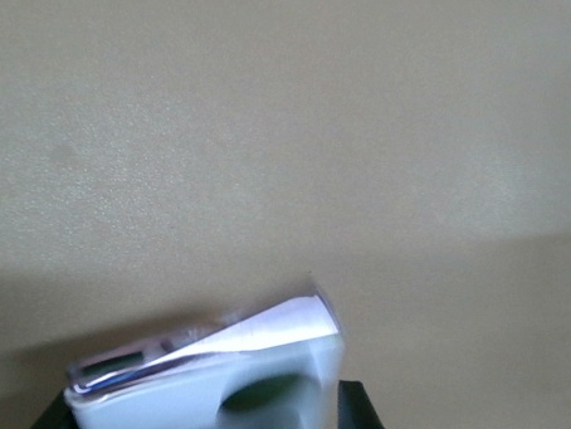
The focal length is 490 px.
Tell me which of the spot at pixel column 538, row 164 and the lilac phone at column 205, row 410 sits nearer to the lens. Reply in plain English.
In the depth comparison of the spot at pixel column 538, row 164 and the lilac phone at column 205, row 410, the closer one is the lilac phone at column 205, row 410.

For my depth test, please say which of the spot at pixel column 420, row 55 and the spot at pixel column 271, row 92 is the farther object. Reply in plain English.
From the camera's viewpoint, the farther of the spot at pixel column 420, row 55 and the spot at pixel column 271, row 92 is the spot at pixel column 420, row 55.

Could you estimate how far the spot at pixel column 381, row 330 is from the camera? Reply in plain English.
In camera coordinates, the spot at pixel column 381, row 330 has a depth of 239 mm.

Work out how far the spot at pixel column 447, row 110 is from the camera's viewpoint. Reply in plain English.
Along the camera's viewing axis, the spot at pixel column 447, row 110 is 268 mm out.

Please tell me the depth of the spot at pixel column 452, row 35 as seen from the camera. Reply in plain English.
Looking through the camera, the spot at pixel column 452, row 35 is about 273 mm away.

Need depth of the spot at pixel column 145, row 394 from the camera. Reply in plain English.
The estimated depth of the spot at pixel column 145, row 394 from the camera is 132 mm.

